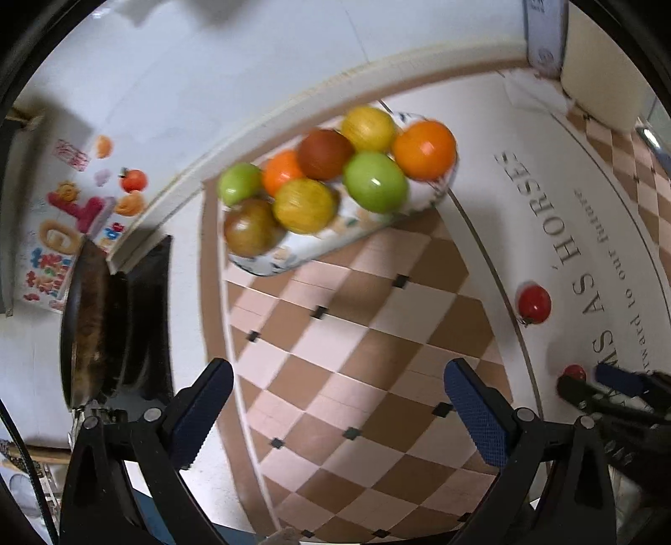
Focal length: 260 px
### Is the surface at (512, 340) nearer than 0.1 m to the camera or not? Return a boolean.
false

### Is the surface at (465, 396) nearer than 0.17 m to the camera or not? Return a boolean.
true

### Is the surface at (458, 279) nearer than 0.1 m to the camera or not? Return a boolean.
false

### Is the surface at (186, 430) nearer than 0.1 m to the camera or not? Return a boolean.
true

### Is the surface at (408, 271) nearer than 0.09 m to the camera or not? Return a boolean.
false

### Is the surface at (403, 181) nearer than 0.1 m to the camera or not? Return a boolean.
false

